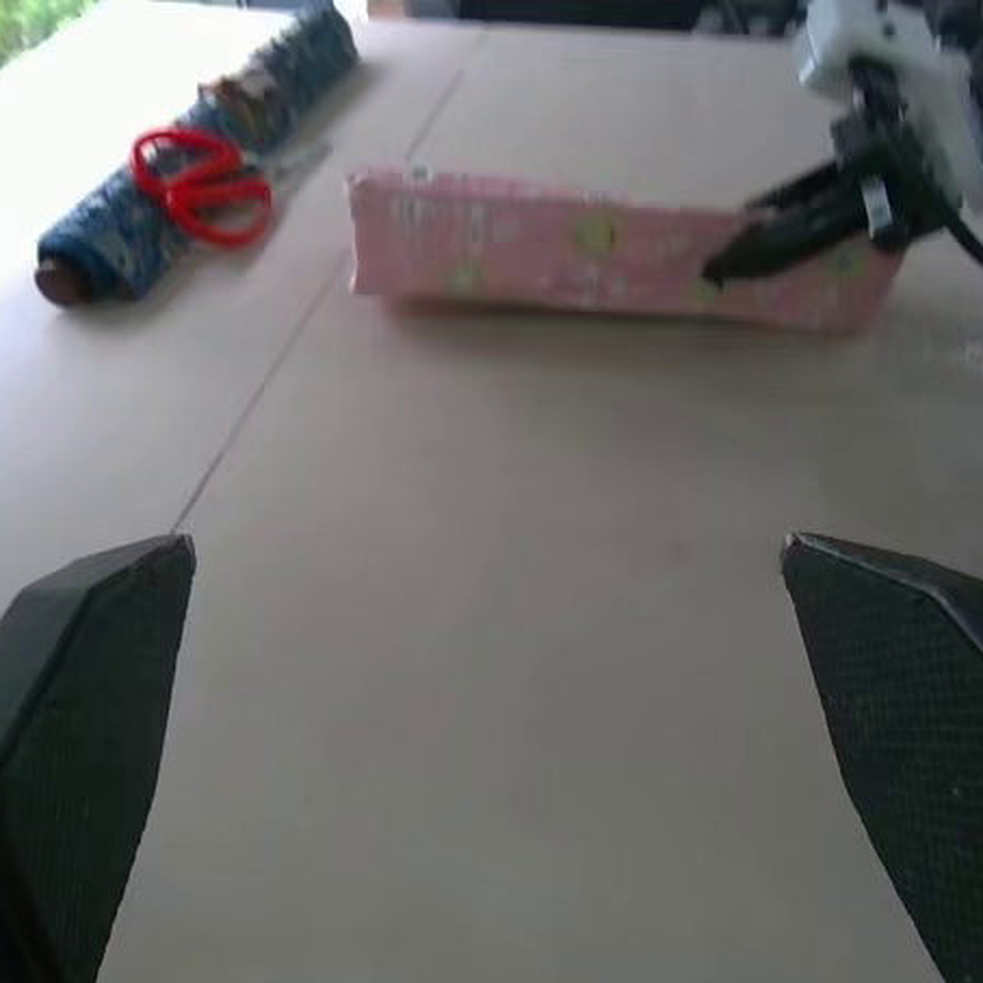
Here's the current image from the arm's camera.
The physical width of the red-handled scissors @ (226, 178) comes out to 3.6 inches.
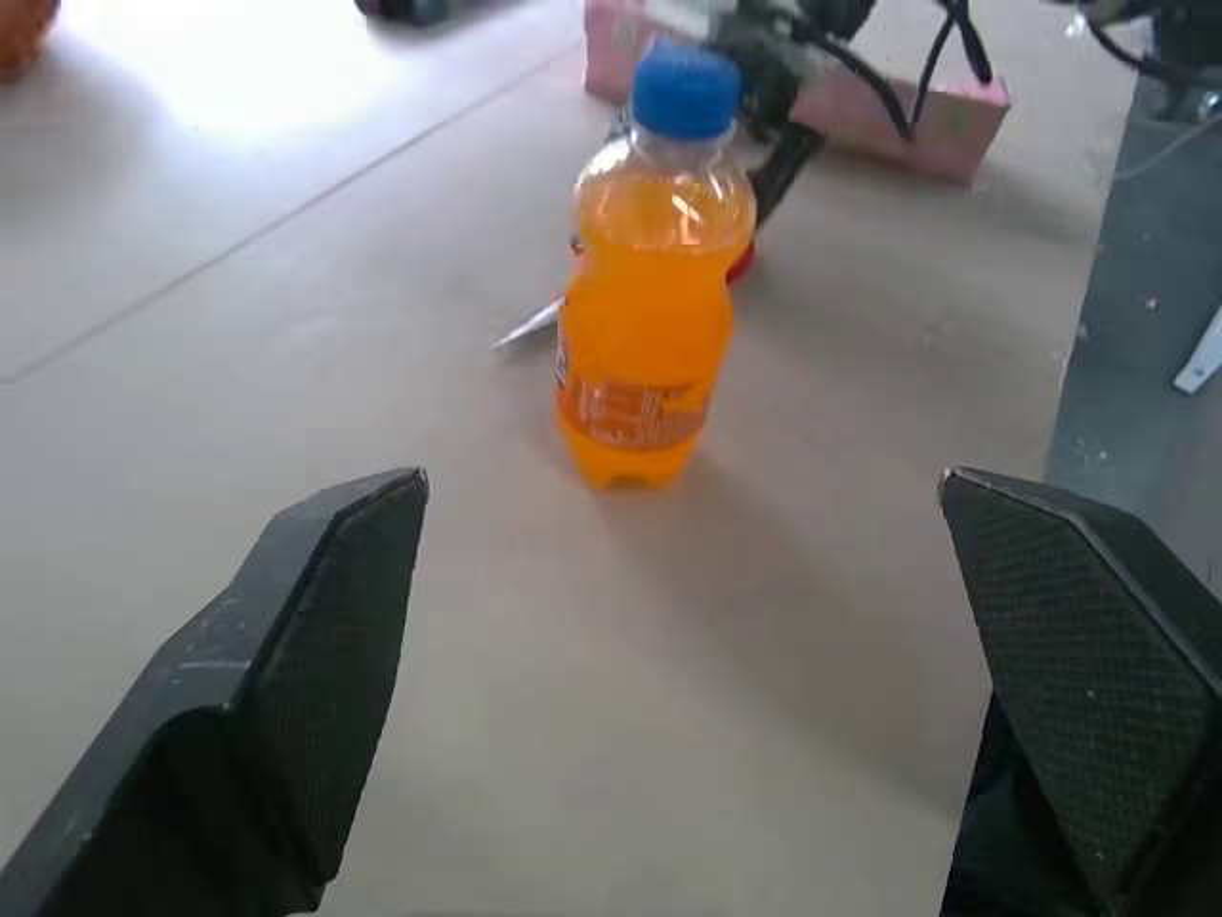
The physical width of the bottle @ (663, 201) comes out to 1.8 inches.
